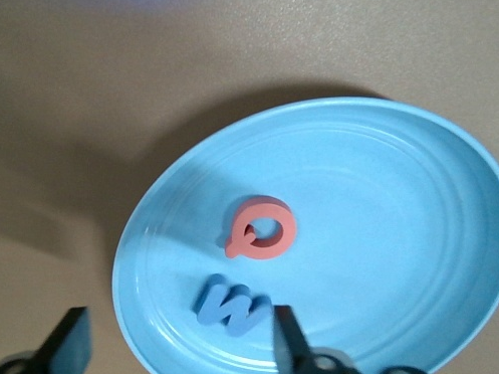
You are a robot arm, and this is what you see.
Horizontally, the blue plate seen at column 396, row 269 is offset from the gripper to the right.
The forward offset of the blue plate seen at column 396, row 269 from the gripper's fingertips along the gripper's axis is 4.3 cm.
